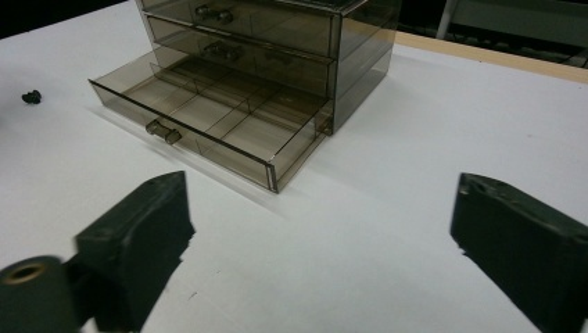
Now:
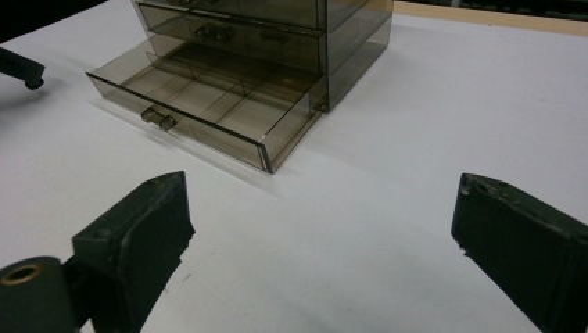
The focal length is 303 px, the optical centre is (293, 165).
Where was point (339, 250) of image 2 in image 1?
[344, 272]
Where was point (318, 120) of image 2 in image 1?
[322, 142]
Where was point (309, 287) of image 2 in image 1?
[316, 309]
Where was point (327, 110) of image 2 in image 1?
[331, 133]
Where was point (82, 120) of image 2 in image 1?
[81, 127]
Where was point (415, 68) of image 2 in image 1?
[413, 97]
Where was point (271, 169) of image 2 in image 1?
[276, 189]
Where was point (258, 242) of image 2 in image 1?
[265, 261]
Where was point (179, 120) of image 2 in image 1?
[184, 134]
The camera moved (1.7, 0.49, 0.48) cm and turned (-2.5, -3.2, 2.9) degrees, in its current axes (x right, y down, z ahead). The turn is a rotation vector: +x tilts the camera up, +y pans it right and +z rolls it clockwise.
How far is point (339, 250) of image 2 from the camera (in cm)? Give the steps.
In image 1: (344, 272)
Lens distortion: small
Corrected for the turn = (344, 272) rotated by (2.5, 3.2, -2.9) degrees = (366, 255)
Parallax in x = 366 - 339 = 27 px
Pixels from centre = 366 - 293 = 73 px
Depth = (focal length * move right - pixels from centre * move ahead) / parallax = (303 * 1.7 - 73 * 0.48) / 27 = (515.1 - 35.04) / 27 = 480.06 / 27 = 17.8 cm
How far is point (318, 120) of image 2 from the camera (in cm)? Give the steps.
In image 1: (322, 142)
Lens distortion: small
Corrected for the turn = (322, 142) rotated by (2.5, 3.2, -2.9) degrees = (338, 127)
Parallax in x = 338 - 318 = 20 px
Pixels from centre = 338 - 293 = 45 px
Depth = (focal length * move right - pixels from centre * move ahead) / parallax = (303 * 1.7 - 45 * 0.48) / 20 = (515.1 - 21.6) / 20 = 493.5 / 20 = 24.7 cm
